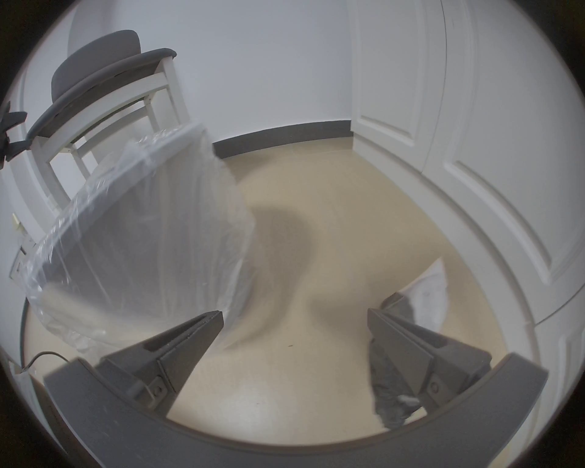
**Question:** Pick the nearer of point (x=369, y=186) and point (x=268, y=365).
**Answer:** Point (x=268, y=365) is the nearer one.

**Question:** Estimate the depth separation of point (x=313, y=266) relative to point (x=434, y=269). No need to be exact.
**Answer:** Point (x=313, y=266) sits 12 cm further back.

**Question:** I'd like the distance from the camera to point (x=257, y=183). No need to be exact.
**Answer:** 50 cm or so.

